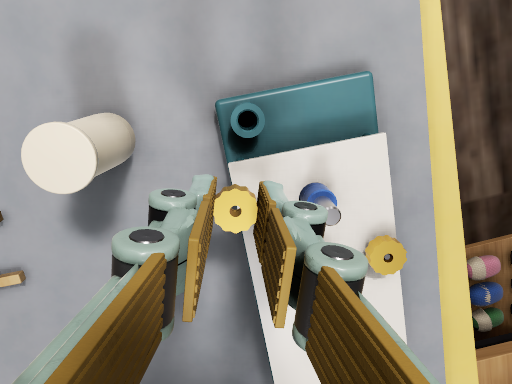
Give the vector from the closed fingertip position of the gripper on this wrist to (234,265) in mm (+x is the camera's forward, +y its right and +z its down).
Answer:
(115, -7, 45)

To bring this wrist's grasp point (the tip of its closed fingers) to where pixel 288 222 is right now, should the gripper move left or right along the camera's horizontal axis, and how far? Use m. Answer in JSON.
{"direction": "right", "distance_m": 0.023}

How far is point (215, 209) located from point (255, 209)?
0.022m

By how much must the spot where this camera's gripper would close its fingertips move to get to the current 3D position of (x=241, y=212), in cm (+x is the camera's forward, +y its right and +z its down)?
(1.5, 0.2, -0.3)

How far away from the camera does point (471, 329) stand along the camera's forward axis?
35.7 cm

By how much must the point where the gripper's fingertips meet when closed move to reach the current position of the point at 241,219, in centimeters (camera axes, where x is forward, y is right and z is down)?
(1.6, 0.2, 0.1)

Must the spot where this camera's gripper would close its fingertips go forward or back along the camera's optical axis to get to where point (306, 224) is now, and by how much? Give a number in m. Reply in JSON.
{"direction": "back", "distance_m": 0.039}

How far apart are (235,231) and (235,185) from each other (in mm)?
26

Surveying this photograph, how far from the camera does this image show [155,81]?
10.81 inches

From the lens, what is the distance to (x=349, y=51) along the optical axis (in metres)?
0.277

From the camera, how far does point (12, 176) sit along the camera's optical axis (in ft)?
0.937

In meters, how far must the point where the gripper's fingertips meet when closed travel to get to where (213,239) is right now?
0.113

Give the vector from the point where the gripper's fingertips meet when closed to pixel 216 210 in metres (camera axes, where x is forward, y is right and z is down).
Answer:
(0.013, -0.011, -0.004)

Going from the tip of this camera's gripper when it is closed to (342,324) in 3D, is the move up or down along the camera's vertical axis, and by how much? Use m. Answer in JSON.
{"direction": "down", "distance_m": 0.021}

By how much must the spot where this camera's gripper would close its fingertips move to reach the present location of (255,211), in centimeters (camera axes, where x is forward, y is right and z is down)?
(1.5, 1.0, -0.3)

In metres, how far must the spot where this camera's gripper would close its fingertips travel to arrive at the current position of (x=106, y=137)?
0.096

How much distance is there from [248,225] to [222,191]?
0.079ft

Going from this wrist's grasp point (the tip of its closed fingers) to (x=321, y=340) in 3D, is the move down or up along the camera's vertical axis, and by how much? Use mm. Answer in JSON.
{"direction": "down", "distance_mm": 30}

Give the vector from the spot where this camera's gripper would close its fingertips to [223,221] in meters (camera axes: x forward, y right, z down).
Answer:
(0.015, -0.008, 0.002)

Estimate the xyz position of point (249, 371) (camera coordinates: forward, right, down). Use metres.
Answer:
(0.341, -0.006, 0.158)
